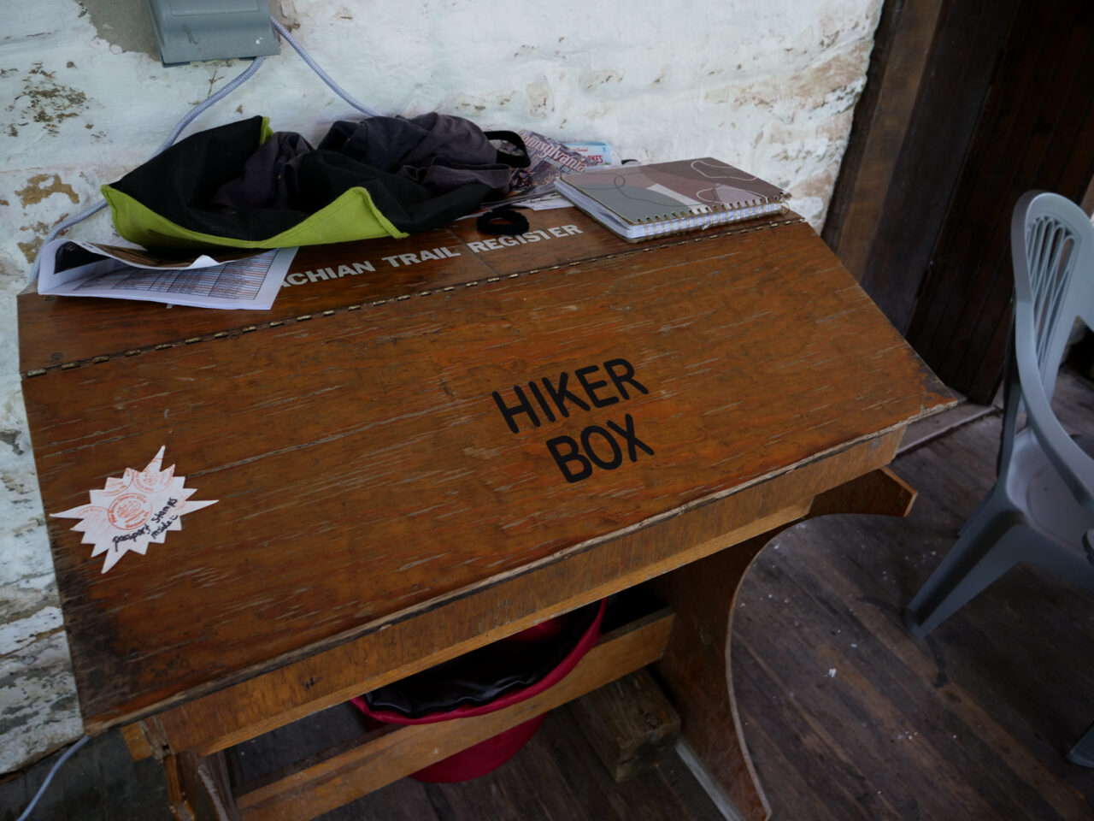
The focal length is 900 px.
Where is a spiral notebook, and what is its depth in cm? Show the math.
Pixel: (671, 196)
Edge pixels: (561, 194), (786, 196)
Span in the image = √((786 - 561)² + (196 - 194)²) = 225 px
Real span ≈ 29.1 cm
Distance from the camera = focal length · real span / span in the image = 900 · 29.1 / 225 = 116.4 cm
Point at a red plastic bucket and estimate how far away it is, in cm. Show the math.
Pixel: (507, 738)
Edge pixels: (413, 773), (605, 605)
Span in the image = √((605 - 413)² + (773 - 605)²) = 255 px
Real span ≈ 39.0 cm
Distance from the camera = focal length · real span / span in the image = 900 · 39.0 / 255 = 137.6 cm
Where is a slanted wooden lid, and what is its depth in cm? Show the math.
Pixel: (432, 426)
Edge pixels: (51, 524), (879, 315)
Span in the image = √((879 - 51)² + (524 - 315)²) = 854 px
Real span ≈ 82.3 cm
Distance from the camera = focal length · real span / span in the image = 900 · 82.3 / 854 = 86.7 cm
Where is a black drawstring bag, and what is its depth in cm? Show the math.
Pixel: (313, 183)
Edge pixels: (109, 203), (526, 160)
Span in the image = √((526 - 109)² + (203 - 160)²) = 419 px
Real span ≈ 47.1 cm
Distance from the camera = focal length · real span / span in the image = 900 · 47.1 / 419 = 101.2 cm
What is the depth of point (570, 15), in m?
1.324
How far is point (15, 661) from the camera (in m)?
1.325
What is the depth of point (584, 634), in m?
1.277
